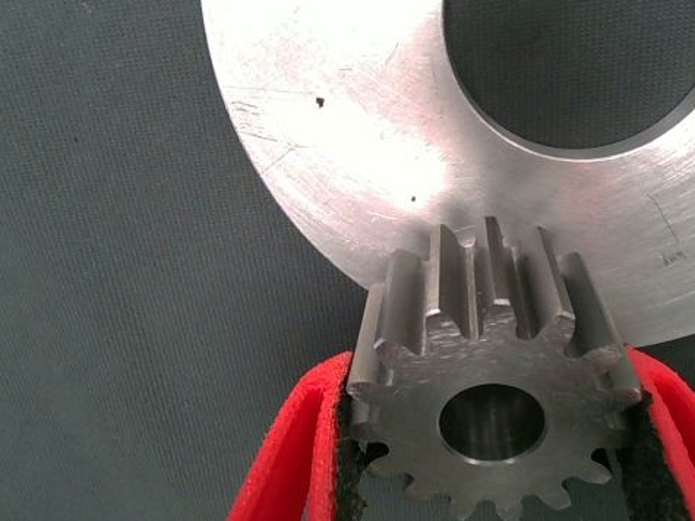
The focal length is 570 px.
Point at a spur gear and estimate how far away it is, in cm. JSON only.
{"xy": [492, 378], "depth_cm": 7.7}
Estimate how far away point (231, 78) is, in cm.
10.3
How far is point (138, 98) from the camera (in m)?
0.113
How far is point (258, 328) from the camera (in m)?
0.133
